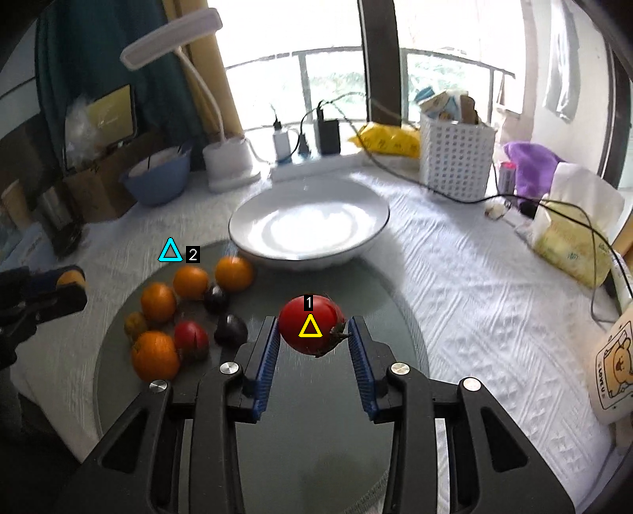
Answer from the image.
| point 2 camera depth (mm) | 293 |
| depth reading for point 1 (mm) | 105 |
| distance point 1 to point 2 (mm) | 273 |
